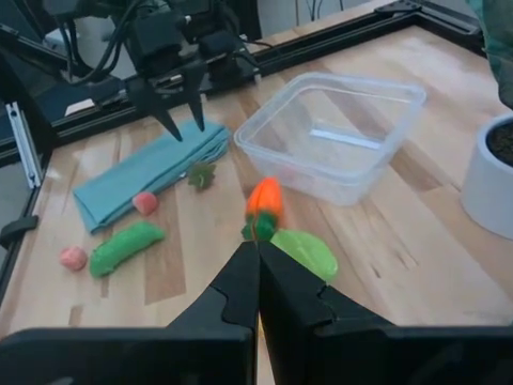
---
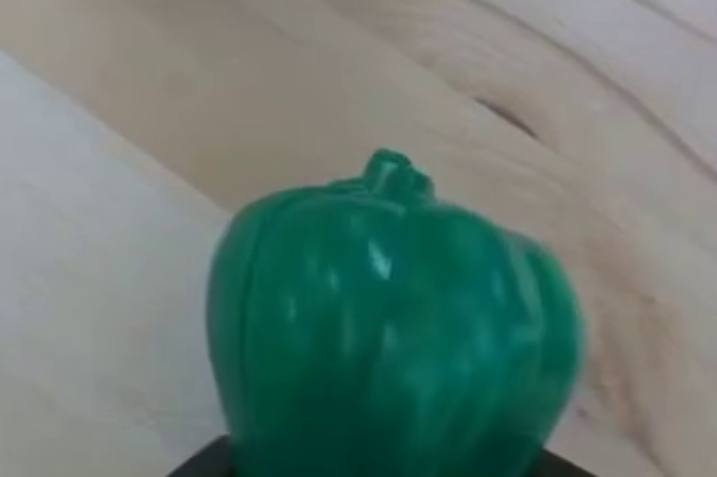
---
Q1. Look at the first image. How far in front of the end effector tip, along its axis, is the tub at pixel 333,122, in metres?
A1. Approximately 0.39 m.

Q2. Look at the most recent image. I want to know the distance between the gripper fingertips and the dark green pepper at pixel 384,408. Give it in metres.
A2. Approximately 0.04 m.

